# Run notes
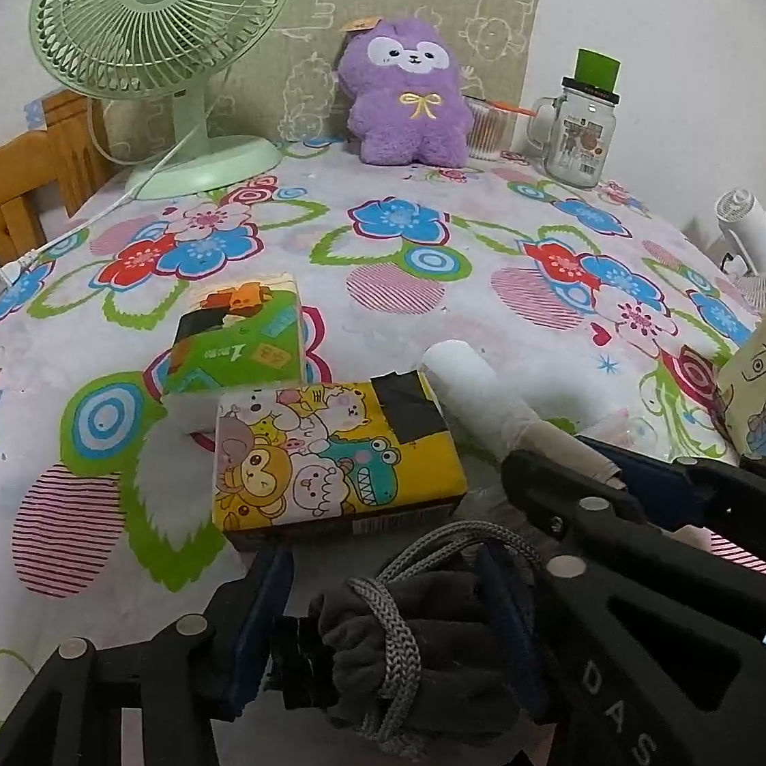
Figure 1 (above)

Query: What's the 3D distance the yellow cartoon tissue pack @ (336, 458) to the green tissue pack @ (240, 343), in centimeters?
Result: About 6.3 centimetres.
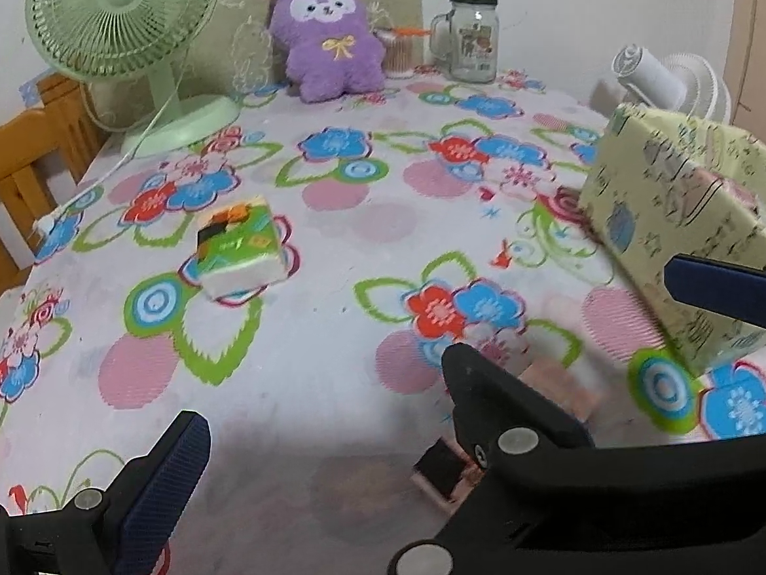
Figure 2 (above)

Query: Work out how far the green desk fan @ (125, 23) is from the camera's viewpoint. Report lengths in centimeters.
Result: About 27.3 centimetres.
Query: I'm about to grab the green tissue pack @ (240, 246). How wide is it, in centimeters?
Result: About 5.4 centimetres.
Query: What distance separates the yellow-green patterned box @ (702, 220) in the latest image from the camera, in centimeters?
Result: About 14.8 centimetres.
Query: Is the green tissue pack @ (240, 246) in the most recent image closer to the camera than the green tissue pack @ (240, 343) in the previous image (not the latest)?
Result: No.
